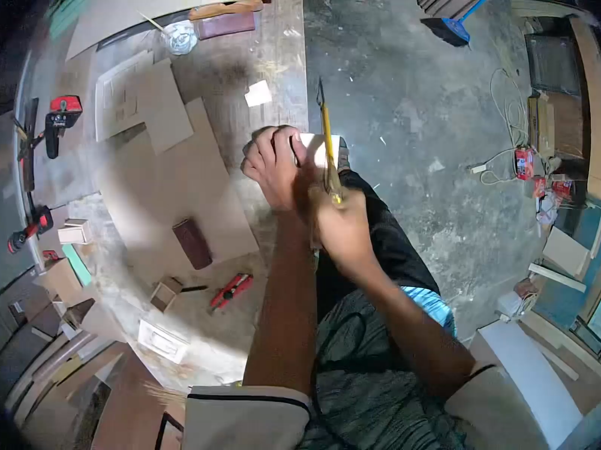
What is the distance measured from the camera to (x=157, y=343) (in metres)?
0.557

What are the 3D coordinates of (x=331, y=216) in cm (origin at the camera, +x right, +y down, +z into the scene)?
(3.5, -1.0, 26.0)

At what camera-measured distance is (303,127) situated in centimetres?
37.2

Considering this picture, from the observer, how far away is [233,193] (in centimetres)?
41.2

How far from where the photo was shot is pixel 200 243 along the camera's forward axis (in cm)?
42.1

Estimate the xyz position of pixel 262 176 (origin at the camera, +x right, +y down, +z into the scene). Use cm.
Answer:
(-6.2, -7.9, 37.0)

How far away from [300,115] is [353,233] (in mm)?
234

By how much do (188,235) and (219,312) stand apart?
0.691 ft

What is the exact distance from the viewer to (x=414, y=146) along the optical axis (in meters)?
1.144

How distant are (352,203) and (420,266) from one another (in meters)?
0.393

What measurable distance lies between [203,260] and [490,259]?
6.776 feet

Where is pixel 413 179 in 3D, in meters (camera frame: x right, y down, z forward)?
(0.656, -0.272, 1.221)

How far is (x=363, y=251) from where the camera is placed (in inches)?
9.95

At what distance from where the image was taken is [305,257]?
1.086 feet

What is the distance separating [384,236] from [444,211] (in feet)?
3.188

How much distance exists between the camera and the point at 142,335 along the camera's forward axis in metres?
0.549

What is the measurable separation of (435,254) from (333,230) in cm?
143.9

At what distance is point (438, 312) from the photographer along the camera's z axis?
0.434m
